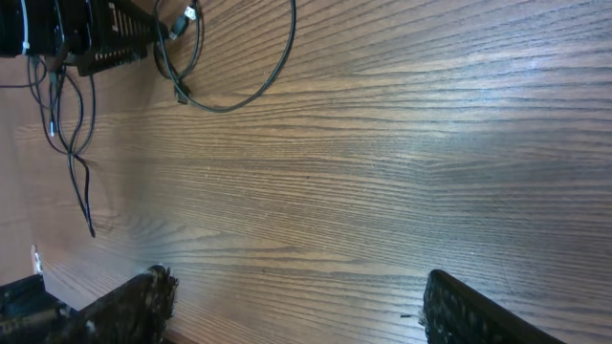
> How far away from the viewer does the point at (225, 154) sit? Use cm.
35.4 cm, roughly.
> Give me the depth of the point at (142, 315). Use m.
0.075 m.
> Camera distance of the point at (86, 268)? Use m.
Approximately 0.634 m.
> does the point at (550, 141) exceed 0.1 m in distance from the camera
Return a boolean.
True
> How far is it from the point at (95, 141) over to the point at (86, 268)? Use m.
roughly 0.289 m
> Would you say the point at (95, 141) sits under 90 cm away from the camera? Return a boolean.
True
